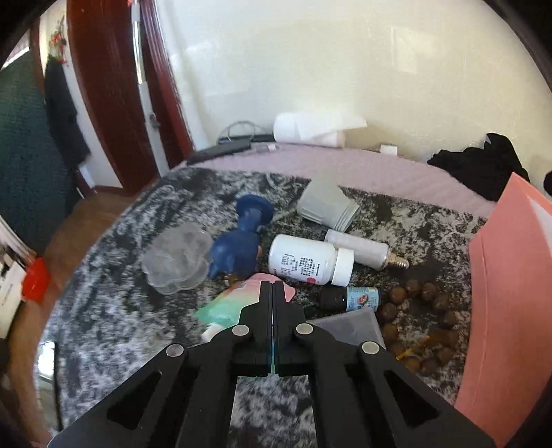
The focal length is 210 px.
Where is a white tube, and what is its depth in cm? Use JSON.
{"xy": [362, 251], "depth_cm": 19.5}
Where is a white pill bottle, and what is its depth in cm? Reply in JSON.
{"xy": [307, 265], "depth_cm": 18.6}
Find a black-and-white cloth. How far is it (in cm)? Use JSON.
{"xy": [114, 320], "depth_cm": 19.6}
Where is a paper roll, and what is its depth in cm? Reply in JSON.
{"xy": [311, 131], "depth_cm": 38.8}
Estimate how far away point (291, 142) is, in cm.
42.3
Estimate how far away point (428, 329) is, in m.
0.145
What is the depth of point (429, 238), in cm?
21.0
